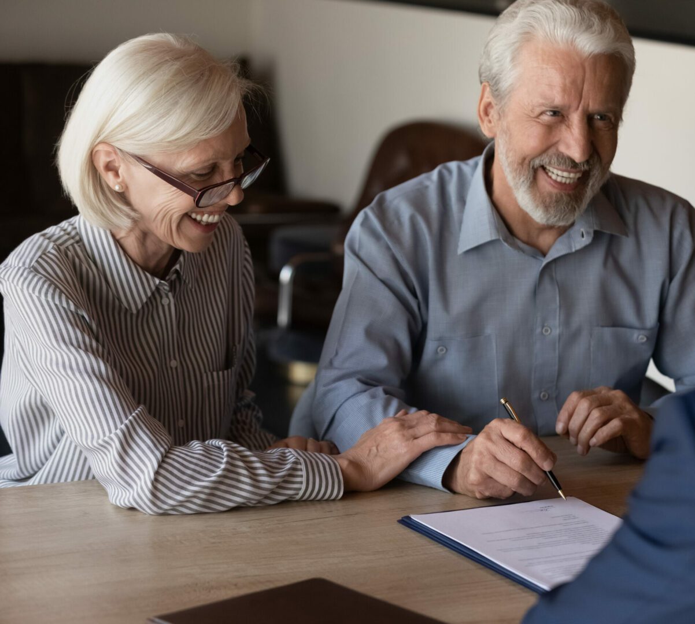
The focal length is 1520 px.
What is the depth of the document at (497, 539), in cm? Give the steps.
Endpoints: (400, 521), (621, 520)
Real size ≈ 24.4 cm
Size in pixels = √((621 − 400)² + (521 − 520)²) = 221 px
Distance from the camera = focal length × real size ÷ size in pixels = 1520 × 24.4 ÷ 221 = 167.8 cm
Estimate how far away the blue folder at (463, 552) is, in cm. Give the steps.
Endpoints: (401, 517), (543, 591)
Real size ≈ 17.4 cm
Size in pixels = √((543 − 401)² + (591 − 517)²) = 160 px
Distance from the camera = focal length × real size ÷ size in pixels = 1520 × 17.4 ÷ 160 = 165.3 cm
